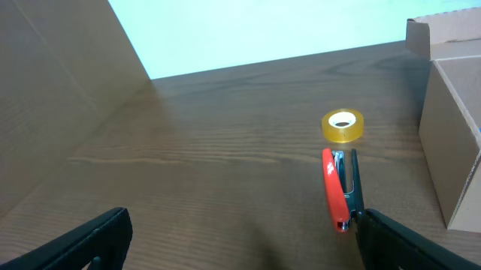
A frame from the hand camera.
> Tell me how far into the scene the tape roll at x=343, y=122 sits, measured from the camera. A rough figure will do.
approx. 34 centimetres
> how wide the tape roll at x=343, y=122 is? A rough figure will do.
approx. 5 centimetres
